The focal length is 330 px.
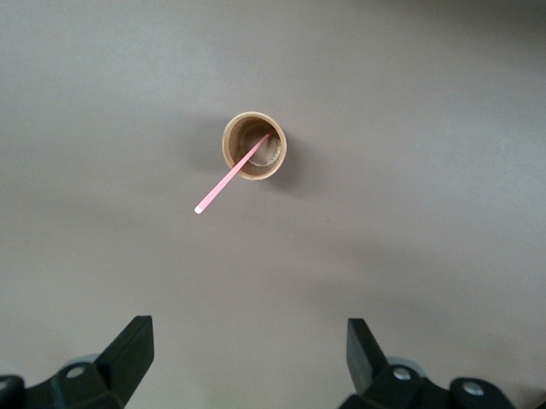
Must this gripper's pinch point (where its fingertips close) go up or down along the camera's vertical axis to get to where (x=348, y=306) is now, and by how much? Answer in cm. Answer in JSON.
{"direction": "down", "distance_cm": 11.5}

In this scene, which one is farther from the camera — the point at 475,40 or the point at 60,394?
the point at 475,40

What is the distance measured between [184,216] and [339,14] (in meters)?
0.398

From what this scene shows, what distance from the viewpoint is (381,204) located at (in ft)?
1.766

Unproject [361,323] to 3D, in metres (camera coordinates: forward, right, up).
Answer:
(0.138, 0.036, -0.049)

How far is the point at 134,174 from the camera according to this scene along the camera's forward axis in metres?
0.543

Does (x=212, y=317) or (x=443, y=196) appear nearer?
(x=443, y=196)

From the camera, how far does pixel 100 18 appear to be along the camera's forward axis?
1.642 ft

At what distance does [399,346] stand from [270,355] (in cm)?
23.1

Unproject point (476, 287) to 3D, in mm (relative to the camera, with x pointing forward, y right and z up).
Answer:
(558, 343, -140)

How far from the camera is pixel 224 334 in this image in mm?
591

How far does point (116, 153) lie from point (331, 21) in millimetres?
396

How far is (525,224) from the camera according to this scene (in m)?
0.535

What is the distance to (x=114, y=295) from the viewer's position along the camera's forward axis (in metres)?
0.585

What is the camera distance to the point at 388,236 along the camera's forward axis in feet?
1.796

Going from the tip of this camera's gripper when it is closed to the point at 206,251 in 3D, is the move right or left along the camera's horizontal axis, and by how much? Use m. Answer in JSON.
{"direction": "left", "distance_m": 0.106}

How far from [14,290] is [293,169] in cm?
54.5

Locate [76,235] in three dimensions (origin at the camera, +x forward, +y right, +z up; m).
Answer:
(0.567, -0.344, -0.052)

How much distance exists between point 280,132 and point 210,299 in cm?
32.9

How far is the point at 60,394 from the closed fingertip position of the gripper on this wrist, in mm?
86

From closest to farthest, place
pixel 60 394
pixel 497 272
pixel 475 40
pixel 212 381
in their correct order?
1. pixel 60 394
2. pixel 475 40
3. pixel 497 272
4. pixel 212 381

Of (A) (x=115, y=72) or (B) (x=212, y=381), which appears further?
(B) (x=212, y=381)

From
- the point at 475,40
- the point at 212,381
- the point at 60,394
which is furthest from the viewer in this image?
the point at 212,381

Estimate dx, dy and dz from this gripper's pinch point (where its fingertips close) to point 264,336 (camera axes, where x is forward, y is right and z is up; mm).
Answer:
(426, -8, -174)

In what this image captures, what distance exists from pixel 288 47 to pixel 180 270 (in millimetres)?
405

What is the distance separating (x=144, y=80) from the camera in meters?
0.515

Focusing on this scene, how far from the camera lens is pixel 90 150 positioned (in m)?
0.538
